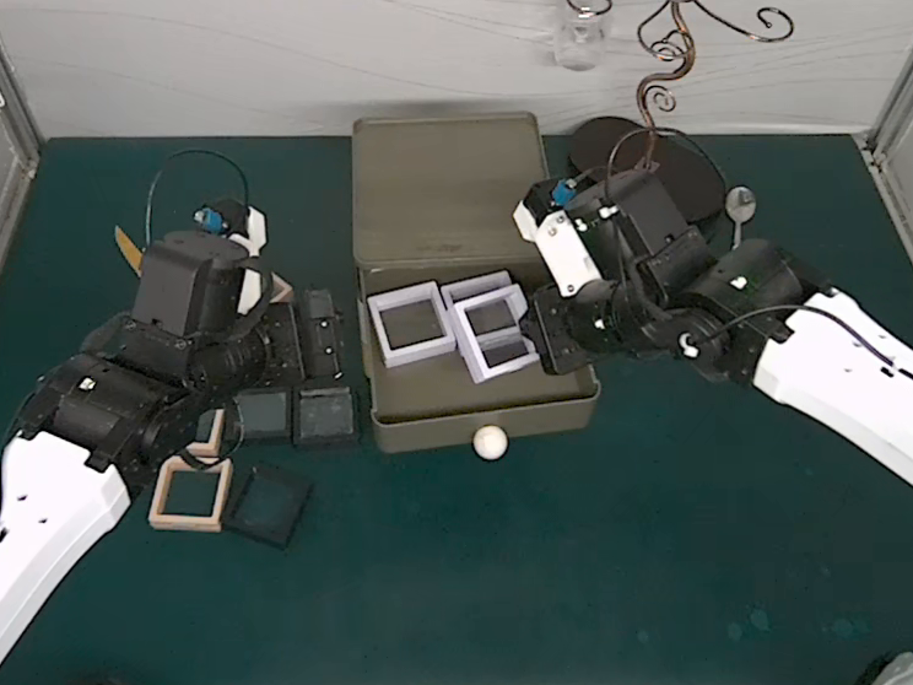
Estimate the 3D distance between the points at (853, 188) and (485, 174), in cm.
59.5
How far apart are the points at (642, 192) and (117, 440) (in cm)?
35.9
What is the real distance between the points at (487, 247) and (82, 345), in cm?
40.5
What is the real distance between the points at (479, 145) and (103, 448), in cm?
53.8
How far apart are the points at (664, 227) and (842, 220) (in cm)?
67.2
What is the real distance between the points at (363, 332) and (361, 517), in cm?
20.2
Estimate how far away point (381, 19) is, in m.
1.120
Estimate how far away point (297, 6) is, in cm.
109.5
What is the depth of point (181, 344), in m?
0.562
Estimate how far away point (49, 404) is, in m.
0.521
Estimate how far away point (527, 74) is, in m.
1.164
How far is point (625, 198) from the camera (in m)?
0.586
